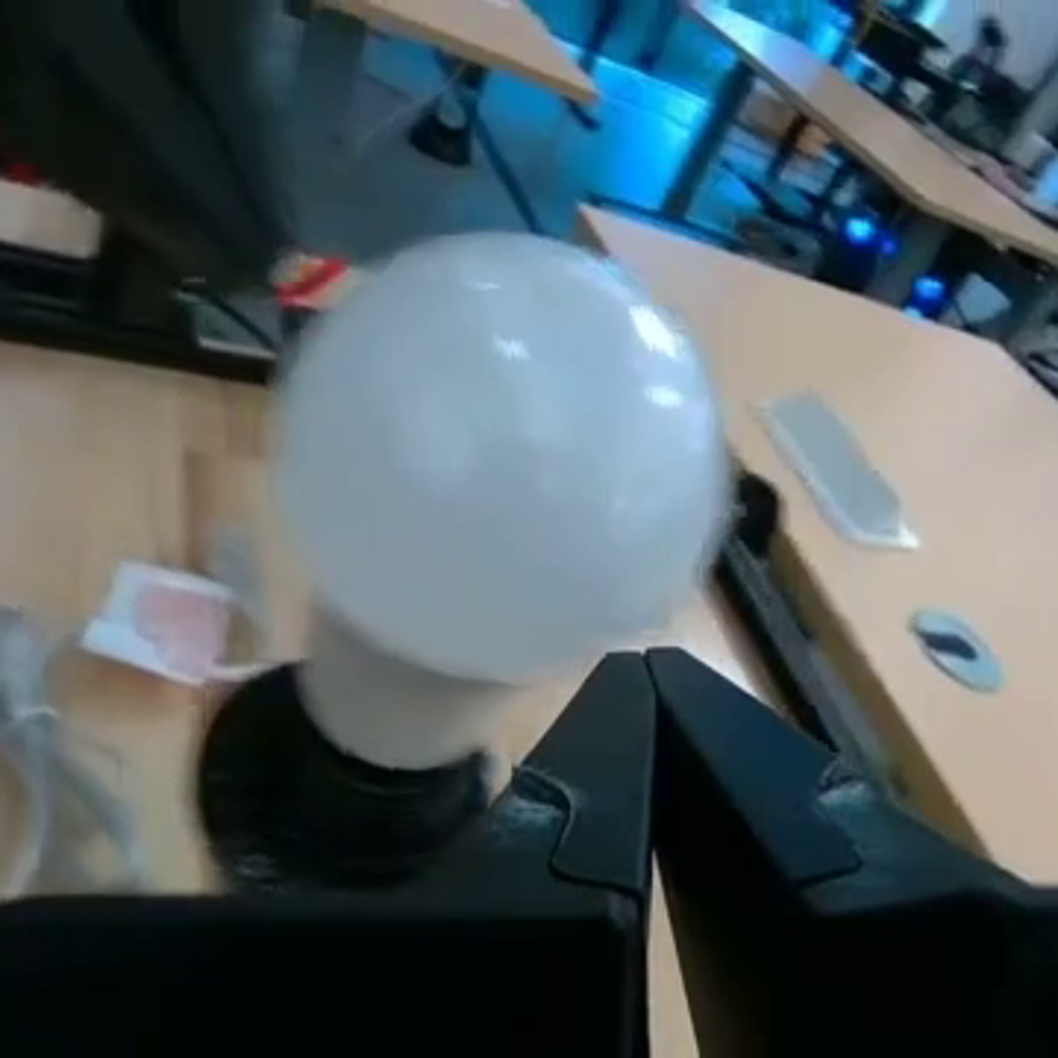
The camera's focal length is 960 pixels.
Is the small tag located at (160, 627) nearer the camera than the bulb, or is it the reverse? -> the bulb
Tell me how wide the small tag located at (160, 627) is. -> 0.053 m
